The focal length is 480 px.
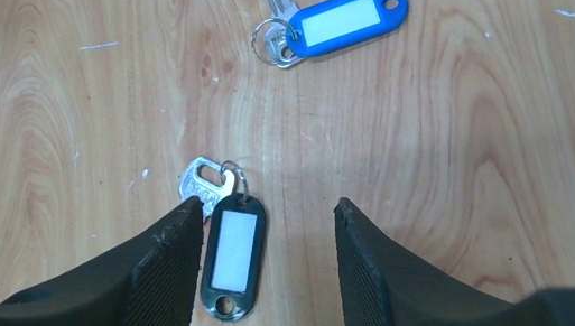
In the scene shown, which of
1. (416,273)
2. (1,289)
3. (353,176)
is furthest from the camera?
(1,289)

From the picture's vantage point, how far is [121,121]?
0.719 ft

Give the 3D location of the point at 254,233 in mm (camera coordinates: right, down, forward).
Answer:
(-13, 27, 186)

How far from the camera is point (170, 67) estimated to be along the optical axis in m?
0.215

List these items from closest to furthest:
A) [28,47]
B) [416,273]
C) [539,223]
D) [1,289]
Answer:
[416,273] < [539,223] < [1,289] < [28,47]

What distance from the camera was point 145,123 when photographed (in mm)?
215

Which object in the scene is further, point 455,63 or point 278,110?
point 278,110

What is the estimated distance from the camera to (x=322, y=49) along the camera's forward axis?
187 mm

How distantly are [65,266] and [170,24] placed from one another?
11.9 cm

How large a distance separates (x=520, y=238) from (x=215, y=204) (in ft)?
0.366

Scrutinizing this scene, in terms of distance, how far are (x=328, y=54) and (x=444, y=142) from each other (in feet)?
0.187

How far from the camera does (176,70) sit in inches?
8.42

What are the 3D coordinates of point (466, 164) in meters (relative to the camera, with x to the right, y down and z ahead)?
(0.062, 0.000, 0.167)

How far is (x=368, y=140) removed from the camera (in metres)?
0.180

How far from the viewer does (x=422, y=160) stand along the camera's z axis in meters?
0.173

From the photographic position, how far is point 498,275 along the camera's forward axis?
0.159 meters

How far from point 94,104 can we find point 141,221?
0.206 feet

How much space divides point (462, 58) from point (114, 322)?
0.150 meters

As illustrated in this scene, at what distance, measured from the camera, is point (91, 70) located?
231 millimetres

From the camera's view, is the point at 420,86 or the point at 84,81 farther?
the point at 84,81

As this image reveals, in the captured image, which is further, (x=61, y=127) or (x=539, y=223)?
(x=61, y=127)

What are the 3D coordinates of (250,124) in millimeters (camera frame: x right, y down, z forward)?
(-15, -16, 198)

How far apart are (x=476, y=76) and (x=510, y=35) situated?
0.061 ft
